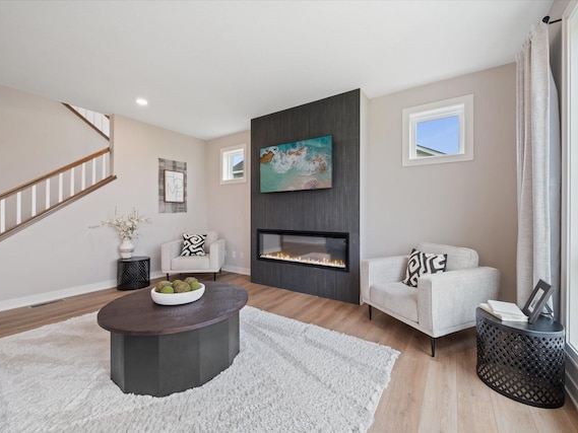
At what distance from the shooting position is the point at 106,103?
3.46 meters

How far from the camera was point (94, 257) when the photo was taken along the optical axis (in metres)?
3.69

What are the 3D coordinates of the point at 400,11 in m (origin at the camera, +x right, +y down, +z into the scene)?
(0.84, -1.54, 1.83)

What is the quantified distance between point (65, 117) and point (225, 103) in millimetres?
3096

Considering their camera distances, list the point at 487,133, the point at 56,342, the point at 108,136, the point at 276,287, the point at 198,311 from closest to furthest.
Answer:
1. the point at 198,311
2. the point at 56,342
3. the point at 487,133
4. the point at 276,287
5. the point at 108,136

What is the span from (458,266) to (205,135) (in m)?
4.64

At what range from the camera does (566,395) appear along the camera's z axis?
1.47 meters

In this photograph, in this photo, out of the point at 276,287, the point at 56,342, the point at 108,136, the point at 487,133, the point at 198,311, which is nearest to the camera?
the point at 198,311

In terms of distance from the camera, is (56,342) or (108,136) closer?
(56,342)

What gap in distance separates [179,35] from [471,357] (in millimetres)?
3534

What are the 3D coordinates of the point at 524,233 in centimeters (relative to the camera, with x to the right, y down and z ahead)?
(174, 13, 179)

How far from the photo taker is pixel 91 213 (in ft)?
12.0

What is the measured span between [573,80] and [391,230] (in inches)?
76.9

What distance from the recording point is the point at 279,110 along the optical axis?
3674 mm

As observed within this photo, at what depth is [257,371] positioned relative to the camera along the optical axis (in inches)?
66.5

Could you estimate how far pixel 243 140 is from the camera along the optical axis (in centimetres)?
463

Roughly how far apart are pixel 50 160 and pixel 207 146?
253cm

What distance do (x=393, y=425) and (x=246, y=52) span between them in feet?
9.85

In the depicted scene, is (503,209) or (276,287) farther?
(276,287)

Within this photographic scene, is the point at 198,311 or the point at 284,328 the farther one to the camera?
the point at 284,328

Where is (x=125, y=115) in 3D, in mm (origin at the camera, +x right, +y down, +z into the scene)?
(-2539, -1583, 3884)

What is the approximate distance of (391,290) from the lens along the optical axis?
7.43 feet

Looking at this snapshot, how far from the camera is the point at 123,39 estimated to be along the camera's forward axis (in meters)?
2.15
